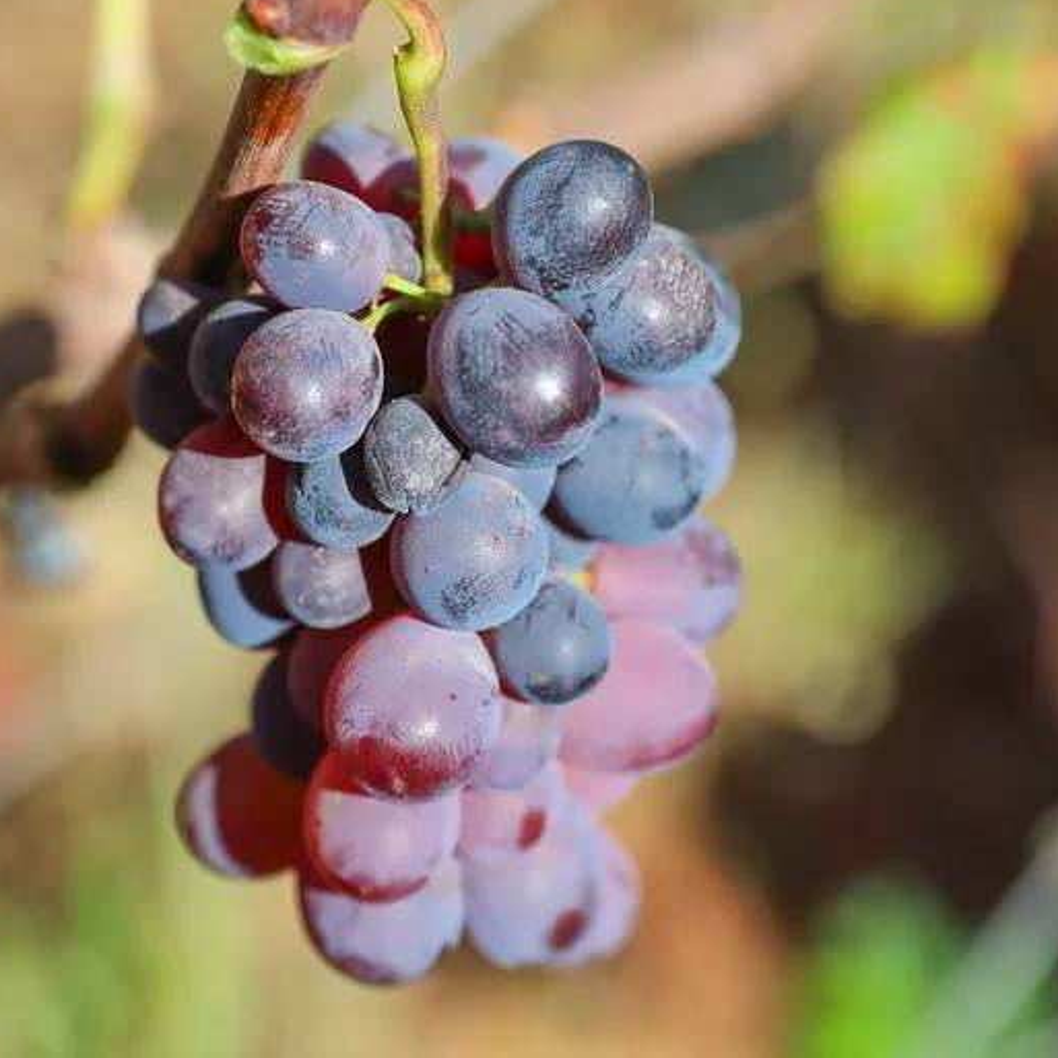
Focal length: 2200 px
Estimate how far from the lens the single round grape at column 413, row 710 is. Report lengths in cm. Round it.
21 cm.
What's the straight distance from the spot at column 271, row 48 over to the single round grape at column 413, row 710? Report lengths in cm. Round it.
7 cm.
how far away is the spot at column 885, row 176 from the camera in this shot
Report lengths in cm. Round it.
44 cm.
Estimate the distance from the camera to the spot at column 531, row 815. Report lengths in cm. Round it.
24 cm.
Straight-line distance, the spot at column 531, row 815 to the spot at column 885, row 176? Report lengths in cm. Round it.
24 cm.
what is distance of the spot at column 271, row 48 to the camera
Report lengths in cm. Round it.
18 cm.
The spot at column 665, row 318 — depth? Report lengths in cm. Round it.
21 cm.
